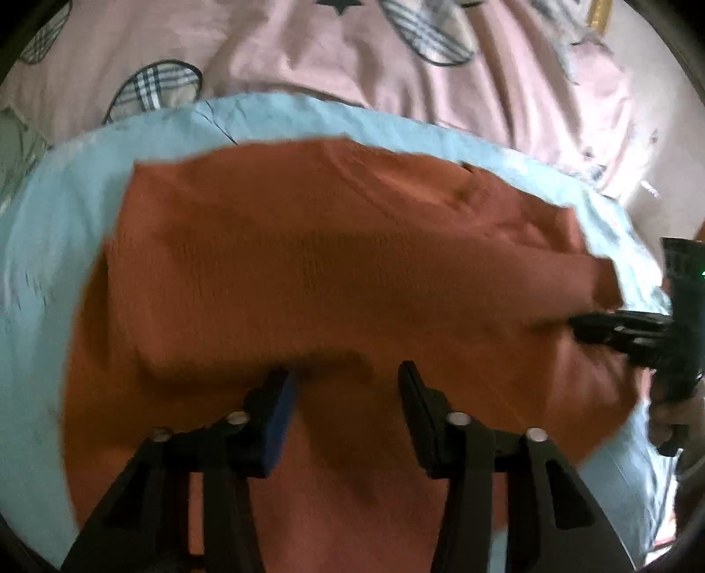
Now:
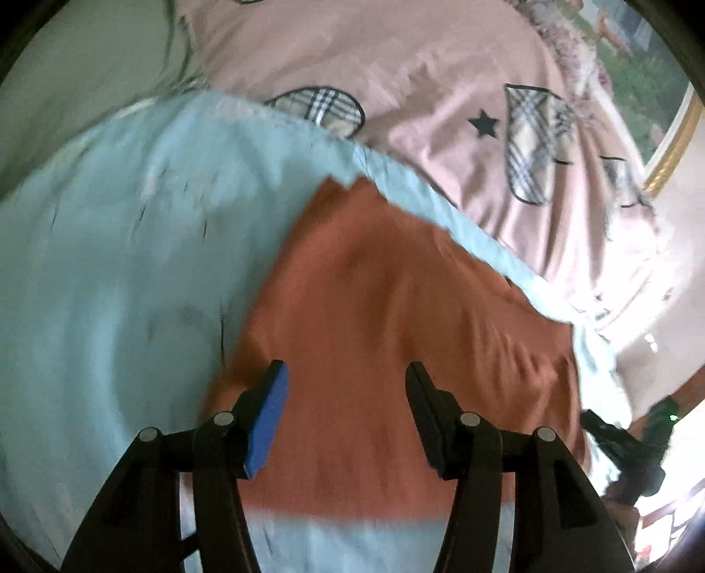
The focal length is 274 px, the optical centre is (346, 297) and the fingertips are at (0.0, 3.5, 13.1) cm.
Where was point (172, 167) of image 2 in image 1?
[16, 259]
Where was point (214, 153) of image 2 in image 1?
[45, 218]
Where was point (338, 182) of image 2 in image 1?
[158, 163]
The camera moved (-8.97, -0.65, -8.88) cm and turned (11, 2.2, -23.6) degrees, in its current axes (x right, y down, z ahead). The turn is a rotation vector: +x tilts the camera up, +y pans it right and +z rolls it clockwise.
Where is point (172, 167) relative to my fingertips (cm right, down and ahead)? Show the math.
Same point in image 1: (16, 259)
Lens distortion: too large to triangulate
Depth ≈ 18.4 cm
Right of the camera ≈ -15.2 cm
Down from the camera ≈ -11.4 cm
From the fingertips = (right, down, depth) - fingertips = (-15.2, -11.4, 18.4) - (0.0, 3.5, 13.1) = (-15.2, -14.9, 5.3) cm
Between the fingers? no
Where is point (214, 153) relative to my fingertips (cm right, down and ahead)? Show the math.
Same point in image 1: (45, 218)
Lens distortion: too large to triangulate
Depth ≈ 21.3 cm
Right of the camera ≈ -12.6 cm
Down from the camera ≈ -13.8 cm
From the fingertips = (right, down, depth) - fingertips = (-12.6, -13.8, 21.3) - (0.0, 3.5, 13.1) = (-12.6, -17.3, 8.2) cm
Between the fingers? no
